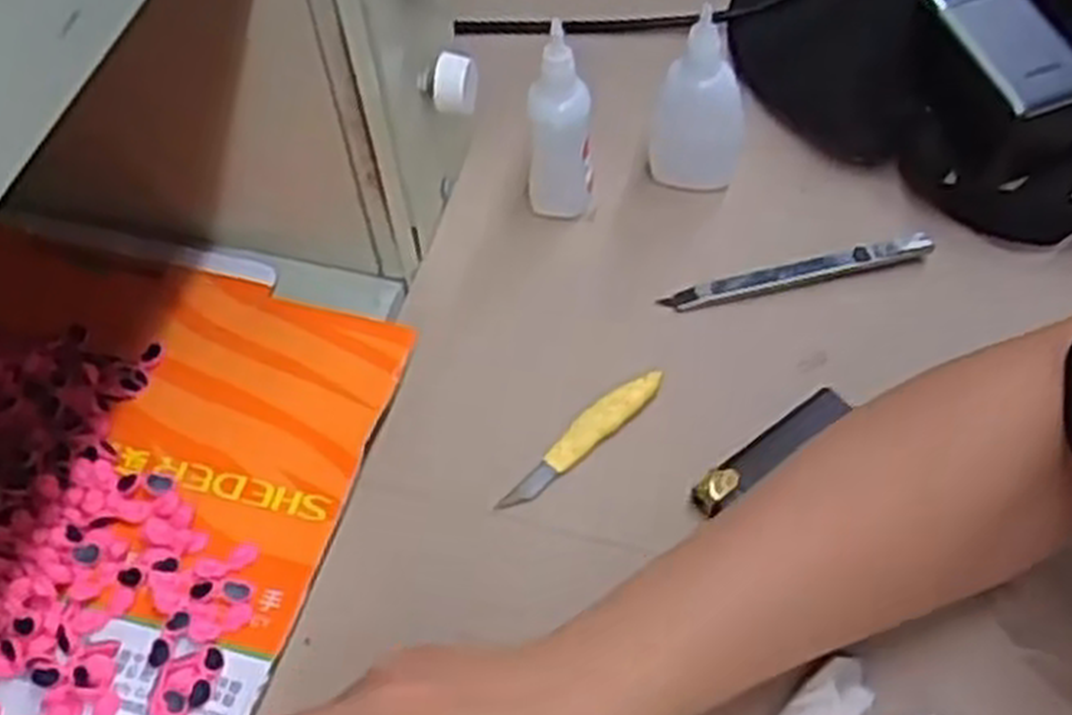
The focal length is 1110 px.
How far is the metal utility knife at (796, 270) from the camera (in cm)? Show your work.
Opposite edges: (659, 305), (934, 243)
Actual size across the view ≈ 13.2 cm
Size in pixels = sqrt((934 - 659)^2 + (305 - 243)^2) = 282 px
Distance from the camera = focal length * actual size / size in pixels = 1110 * 13.2 / 282 = 52.0 cm
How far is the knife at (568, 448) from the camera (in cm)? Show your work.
Opposite edges: (496, 508), (660, 371)
Actual size across the view ≈ 9.1 cm
Size in pixels = sqrt((660 - 496)^2 + (508 - 371)^2) = 214 px
Distance from the camera = focal length * actual size / size in pixels = 1110 * 9.1 / 214 = 47.2 cm
